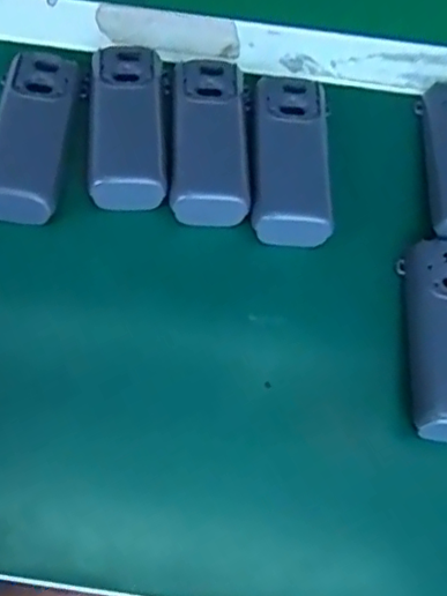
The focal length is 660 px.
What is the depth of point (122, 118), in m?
0.35
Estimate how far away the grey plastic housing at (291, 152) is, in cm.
35.5
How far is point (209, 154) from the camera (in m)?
0.35
